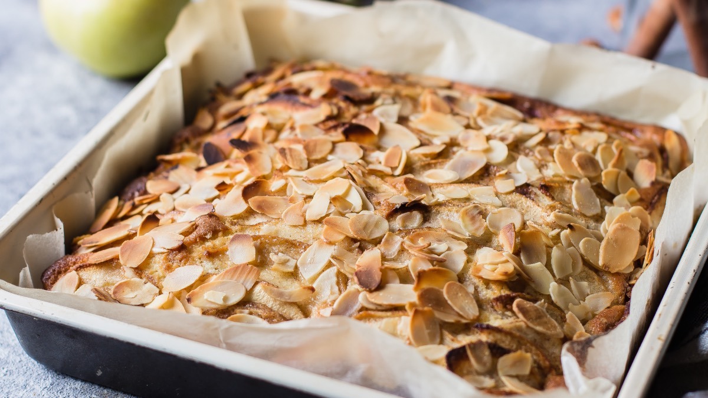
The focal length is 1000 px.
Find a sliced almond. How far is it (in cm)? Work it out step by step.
Position in the image: (216, 295)
Endpoints: (187, 299), (245, 289)
Size in pixels = sqrt((245 - 187)**2 + (299 - 289)**2) = 59 px
Actual size ~ 2.1 cm
Distance = focal length * actual size / size in pixels = 1000 * 2.1 / 59 = 35.6 cm
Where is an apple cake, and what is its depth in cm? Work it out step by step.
Position in the image: (389, 214)
Endpoints: (97, 214), (657, 219)
Size in pixels = sqrt((657 - 97)**2 + (219 - 214)**2) = 560 px
Actual size ~ 21.5 cm
Distance = focal length * actual size / size in pixels = 1000 * 21.5 / 560 = 38.4 cm
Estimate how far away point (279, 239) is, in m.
0.374
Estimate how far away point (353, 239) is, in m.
0.370
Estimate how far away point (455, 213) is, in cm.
38.0
